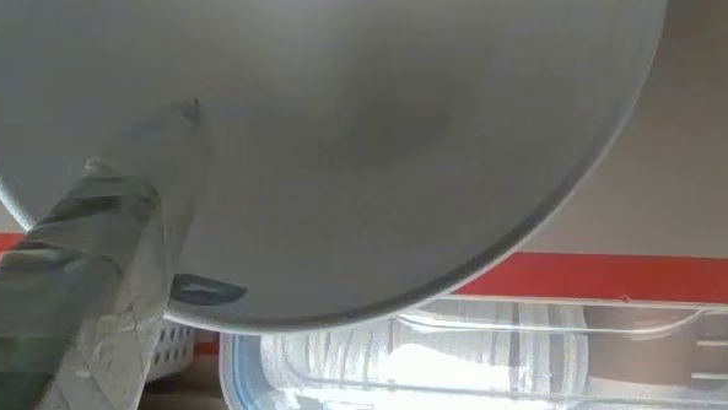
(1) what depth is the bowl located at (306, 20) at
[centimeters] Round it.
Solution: 17 cm
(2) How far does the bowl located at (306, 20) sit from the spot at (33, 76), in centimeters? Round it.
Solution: 6 cm
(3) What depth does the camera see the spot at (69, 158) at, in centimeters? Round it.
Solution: 14 cm
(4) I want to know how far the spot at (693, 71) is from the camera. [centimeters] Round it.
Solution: 17 cm
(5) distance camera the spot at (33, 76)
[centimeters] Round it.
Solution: 14 cm
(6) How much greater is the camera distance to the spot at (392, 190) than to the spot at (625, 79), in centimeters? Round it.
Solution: 4 cm
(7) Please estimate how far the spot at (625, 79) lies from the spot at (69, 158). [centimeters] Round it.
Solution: 9 cm
